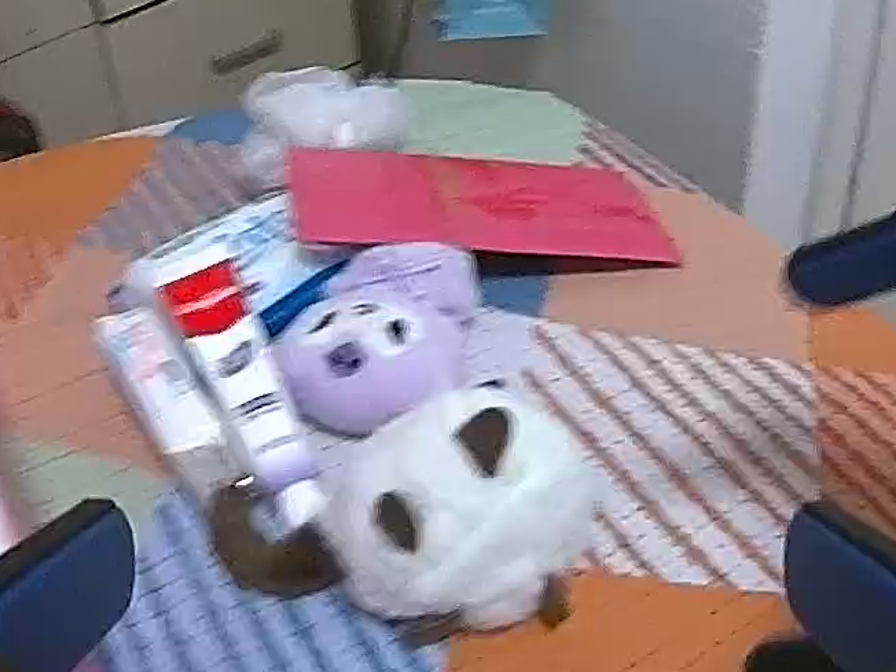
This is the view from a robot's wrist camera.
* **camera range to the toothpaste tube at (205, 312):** 405 millimetres
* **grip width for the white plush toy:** 84 millimetres
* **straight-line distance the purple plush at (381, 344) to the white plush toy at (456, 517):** 109 millimetres
